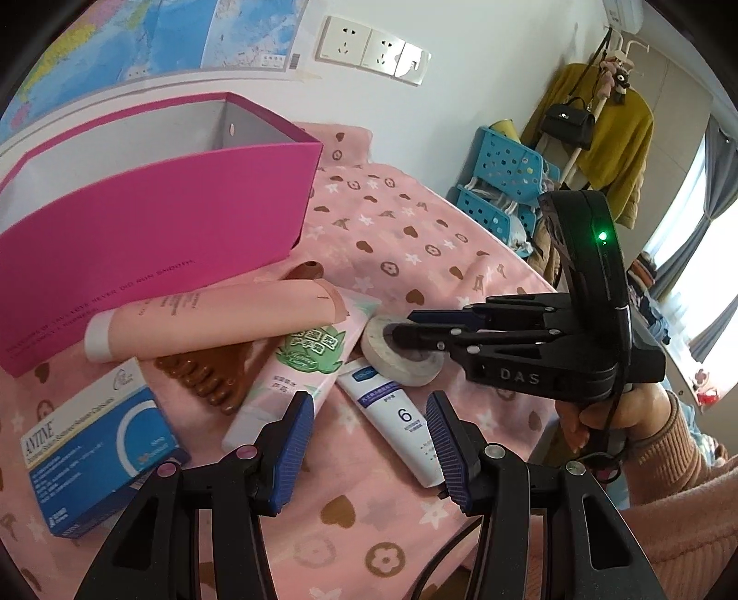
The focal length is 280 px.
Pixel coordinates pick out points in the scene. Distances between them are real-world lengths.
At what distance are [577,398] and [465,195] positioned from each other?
829mm

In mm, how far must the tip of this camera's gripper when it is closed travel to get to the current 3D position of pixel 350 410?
37

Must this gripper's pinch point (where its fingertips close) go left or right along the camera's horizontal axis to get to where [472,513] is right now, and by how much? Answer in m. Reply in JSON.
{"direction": "right", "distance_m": 0.029}

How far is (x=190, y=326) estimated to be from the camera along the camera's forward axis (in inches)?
5.05

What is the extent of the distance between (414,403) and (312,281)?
10.4 cm

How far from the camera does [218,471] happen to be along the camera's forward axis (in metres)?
0.07

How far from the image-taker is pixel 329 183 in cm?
34.4

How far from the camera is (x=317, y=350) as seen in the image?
15.1 centimetres

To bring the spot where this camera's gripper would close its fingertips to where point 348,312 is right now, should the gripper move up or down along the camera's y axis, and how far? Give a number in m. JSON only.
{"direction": "up", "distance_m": 0.041}

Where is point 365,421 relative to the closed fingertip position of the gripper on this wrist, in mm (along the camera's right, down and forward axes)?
(-2, 22, 28)

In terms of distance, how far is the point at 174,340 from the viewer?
0.12 meters

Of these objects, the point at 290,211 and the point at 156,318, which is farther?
the point at 290,211

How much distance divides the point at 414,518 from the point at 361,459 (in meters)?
0.05

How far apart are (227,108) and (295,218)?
9.06 inches

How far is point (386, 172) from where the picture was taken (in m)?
0.44

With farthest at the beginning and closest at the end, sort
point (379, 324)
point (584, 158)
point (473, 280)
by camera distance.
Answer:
1. point (584, 158)
2. point (473, 280)
3. point (379, 324)

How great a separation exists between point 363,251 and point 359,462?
0.19 m

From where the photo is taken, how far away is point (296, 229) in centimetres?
21.3

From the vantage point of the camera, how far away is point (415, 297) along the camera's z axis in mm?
243

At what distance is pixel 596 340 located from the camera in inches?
4.32

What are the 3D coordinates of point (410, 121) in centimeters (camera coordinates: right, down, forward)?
(8.8, -43.7, 50.1)

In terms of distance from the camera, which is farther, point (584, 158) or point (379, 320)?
point (584, 158)

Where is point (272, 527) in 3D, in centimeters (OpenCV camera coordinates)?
(-4.7, 10.0, 10.7)

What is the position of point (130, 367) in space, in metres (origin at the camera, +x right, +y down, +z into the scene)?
(-0.126, 0.024, 0.109)

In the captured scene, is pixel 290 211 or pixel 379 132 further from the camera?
pixel 379 132

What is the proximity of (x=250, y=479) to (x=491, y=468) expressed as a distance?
6.9 cm

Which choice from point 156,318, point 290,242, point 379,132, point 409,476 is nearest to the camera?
point 156,318
